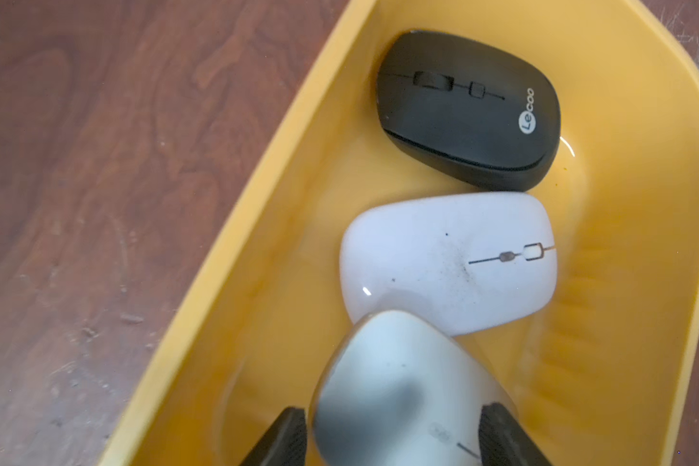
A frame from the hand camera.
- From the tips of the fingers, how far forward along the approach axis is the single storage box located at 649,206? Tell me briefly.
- Looks like 88 mm.
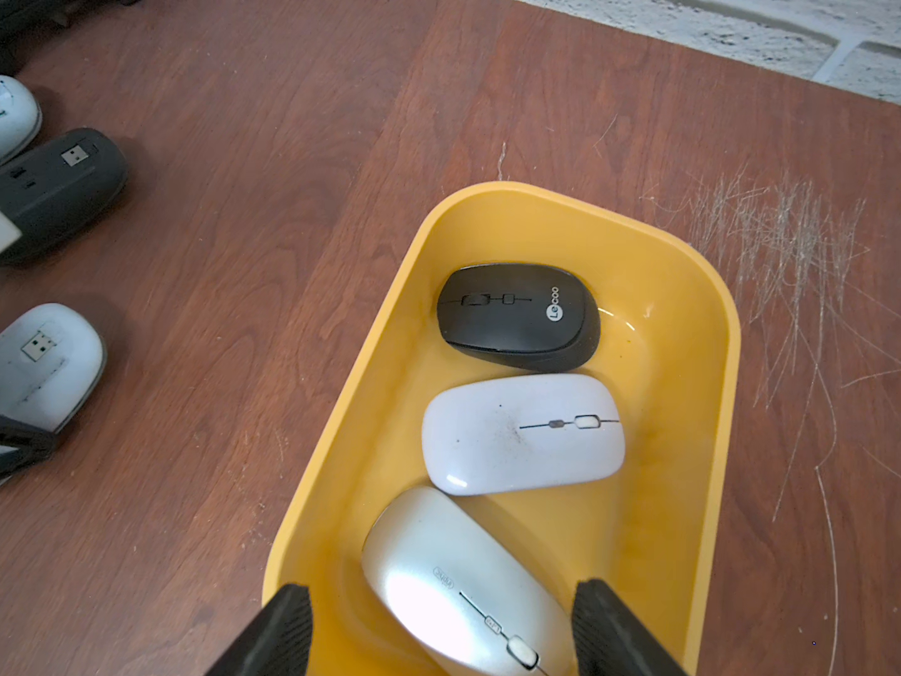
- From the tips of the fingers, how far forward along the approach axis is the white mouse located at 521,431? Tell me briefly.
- Looks like 124 mm.
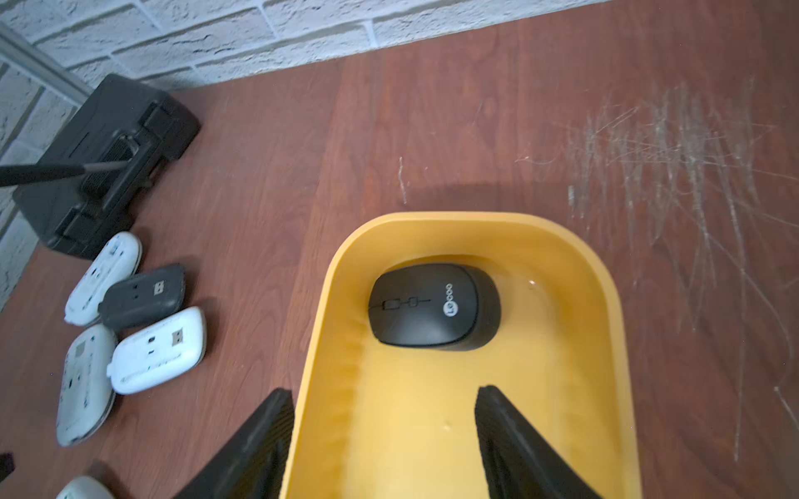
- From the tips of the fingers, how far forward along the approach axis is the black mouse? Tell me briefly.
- Looks like 92 mm.
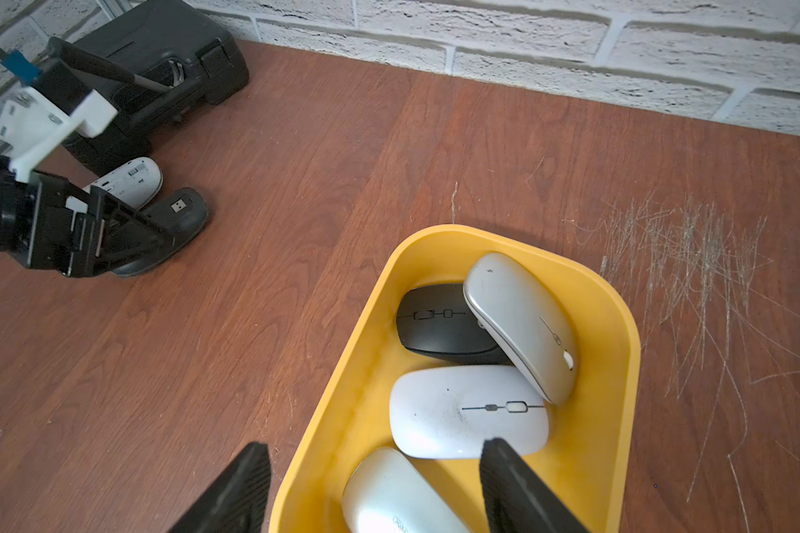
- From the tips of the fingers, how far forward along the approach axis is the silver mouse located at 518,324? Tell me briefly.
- Looks like 114 mm.
